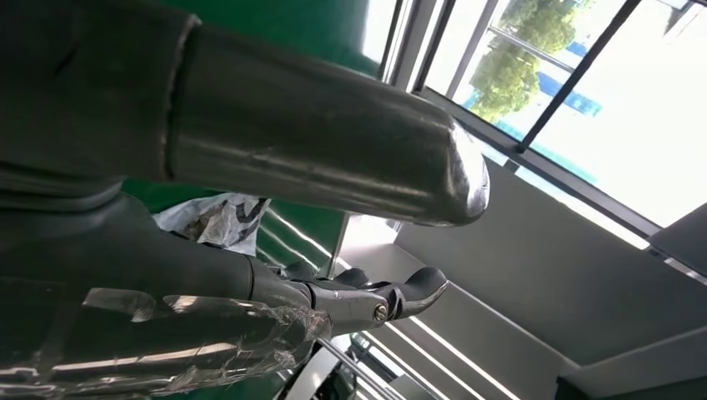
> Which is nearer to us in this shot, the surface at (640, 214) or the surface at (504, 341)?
The nearer to the camera, of the surface at (640, 214) and the surface at (504, 341), is the surface at (640, 214).
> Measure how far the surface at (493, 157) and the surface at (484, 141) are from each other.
The surface at (484, 141) lies at a distance from the surface at (493, 157) of about 0.16 m.
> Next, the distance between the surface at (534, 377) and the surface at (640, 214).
The real-world distance between the surface at (534, 377) and the surface at (640, 214) is approximately 1.95 m.
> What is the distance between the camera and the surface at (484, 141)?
Measured from the camera, the surface at (484, 141) is 3.00 m away.
